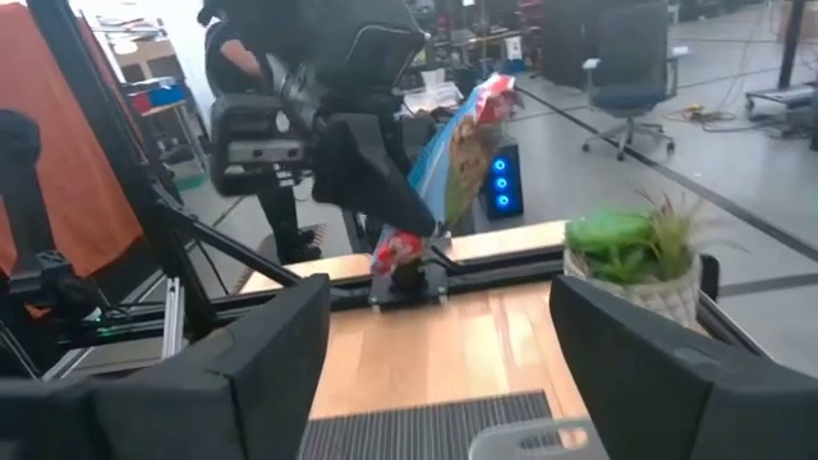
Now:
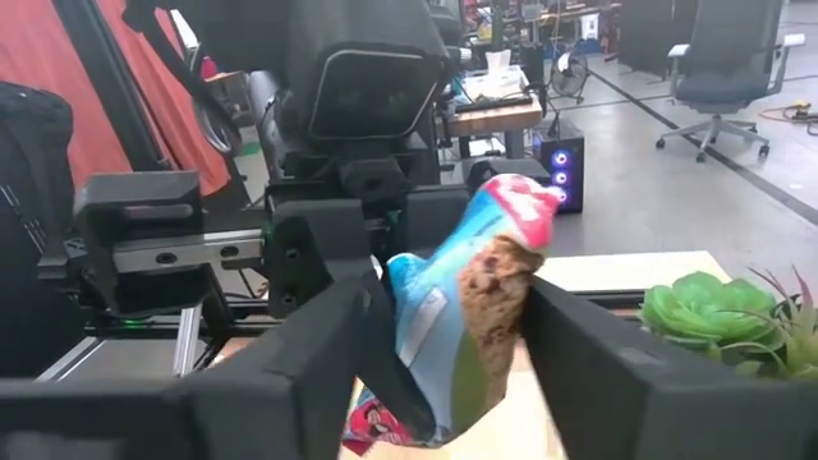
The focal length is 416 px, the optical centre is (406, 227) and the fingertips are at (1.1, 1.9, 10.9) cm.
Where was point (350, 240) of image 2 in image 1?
[373, 137]
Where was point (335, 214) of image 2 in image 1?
[364, 121]
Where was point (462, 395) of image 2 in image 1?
[449, 201]
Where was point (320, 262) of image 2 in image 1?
[356, 150]
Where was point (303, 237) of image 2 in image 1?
[344, 135]
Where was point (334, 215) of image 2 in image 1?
[363, 121]
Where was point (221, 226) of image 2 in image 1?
[284, 137]
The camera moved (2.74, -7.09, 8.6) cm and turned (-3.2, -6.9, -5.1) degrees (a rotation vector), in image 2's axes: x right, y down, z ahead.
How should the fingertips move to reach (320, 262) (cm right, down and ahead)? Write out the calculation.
In image 1: (356, 150)
Lens distortion: small
Corrected for the turn = (356, 150) rotated by (3.2, 6.9, 5.1) degrees = (414, 124)
Parallax in y = 124 - 262 = -138 px
Pixels from centre = 124 - 227 = -103 px
Depth = (focal length * move down - pixels from centre * move ahead) / parallax = (416 * (-7.09) - (-103) * 8.6) / (-138) = (-2949.44 - (-885.8)) / (-138) = -2063.64 / (-138) = 15.0 cm
Right of the camera = (x - centre x) * depth / focal length = (320 - 406) * 15.0 / 416 = -3.1 cm
Down from the camera = (y - centre y) * depth / focal length = (262 - 227) * 15.0 / 416 = 1.3 cm
From the fingertips = (right, down, depth) - fingertips = (-3.1, 1.3, 15.0) - (1.1, 1.9, 10.9) = (-4.2, -0.6, 4.1) cm
Between the fingers? no
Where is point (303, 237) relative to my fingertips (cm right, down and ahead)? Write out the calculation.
In image 1: (344, 135)
Lens distortion: small
Corrected for the turn = (344, 135) rotated by (3.2, 6.9, 5.1) degrees = (403, 108)
Parallax in y = 108 - 237 = -129 px
Pixels from centre = 108 - 227 = -119 px
Depth = (focal length * move down - pixels from centre * move ahead) / parallax = (416 * (-7.09) - (-119) * 8.6) / (-129) = (-2949.44 - (-1023.4)) / (-129) = -1926.04 / (-129) = 14.9 cm
Right of the camera = (x - centre x) * depth / focal length = (303 - 406) * 14.9 / 416 = -3.7 cm
Down from the camera = (y - centre y) * depth / focal length = (237 - 227) * 14.9 / 416 = 0.4 cm
From the fingertips = (right, down, depth) - fingertips = (-3.7, 0.4, 14.9) - (1.1, 1.9, 10.9) = (-4.8, -1.5, 4.0) cm
Between the fingers? no
